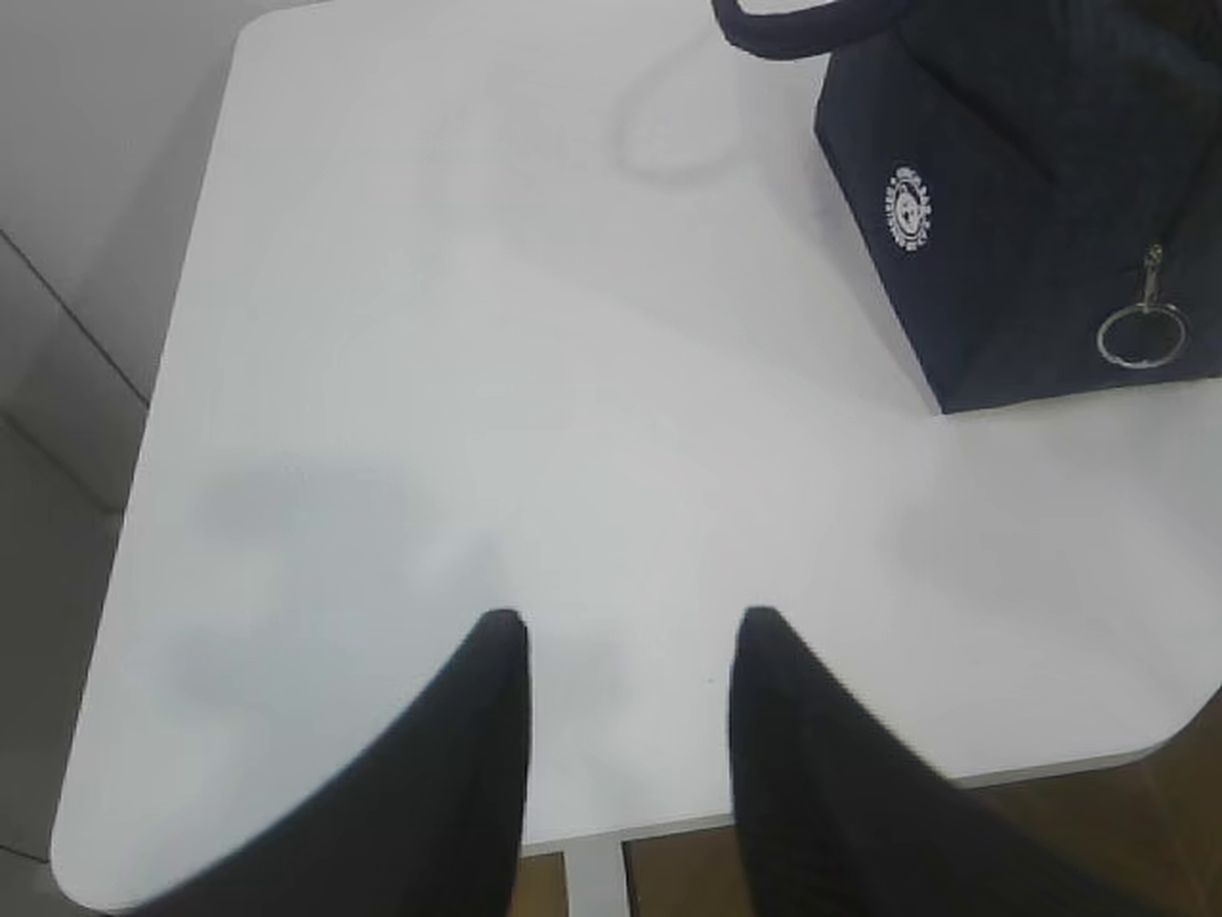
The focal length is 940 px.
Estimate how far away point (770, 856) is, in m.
0.10
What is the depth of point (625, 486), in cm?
38.8
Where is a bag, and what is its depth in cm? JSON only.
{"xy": [1024, 151], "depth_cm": 30.0}
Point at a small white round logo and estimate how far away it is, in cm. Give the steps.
Pixel: (909, 209)
Edge pixels: (908, 169), (908, 251)
Span in pixels = 251 − 169 = 82 px
Real span ≈ 3.2 cm
Distance = focal length × real span ÷ span in pixels = 940 × 3.2 ÷ 82 = 36.7 cm
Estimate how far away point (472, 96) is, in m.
0.55
